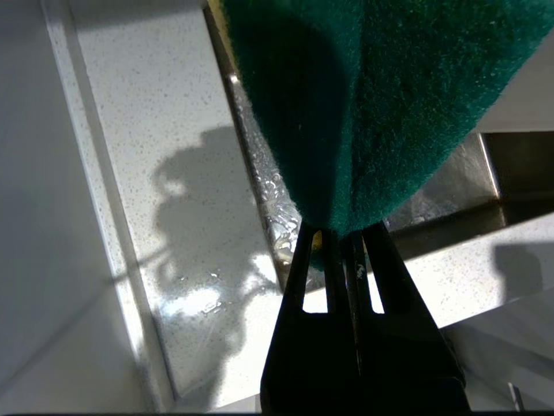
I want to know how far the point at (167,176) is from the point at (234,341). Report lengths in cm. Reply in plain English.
The point at (234,341) lies at a distance from the point at (167,176) of about 21.4 cm.
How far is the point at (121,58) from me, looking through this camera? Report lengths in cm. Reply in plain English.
The distance from the camera to the point at (121,58) comes out to 39.7 cm.
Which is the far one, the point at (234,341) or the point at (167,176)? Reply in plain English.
Of the point at (234,341) and the point at (167,176), the more distant from the viewpoint is the point at (234,341).
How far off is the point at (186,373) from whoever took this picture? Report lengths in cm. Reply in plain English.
Measured from the camera, the point at (186,373) is 45.1 cm away.
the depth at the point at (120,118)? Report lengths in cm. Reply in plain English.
The point at (120,118) sits 39.0 cm from the camera.
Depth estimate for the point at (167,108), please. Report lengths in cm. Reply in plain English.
The point at (167,108) lies at roughly 39.7 cm from the camera.
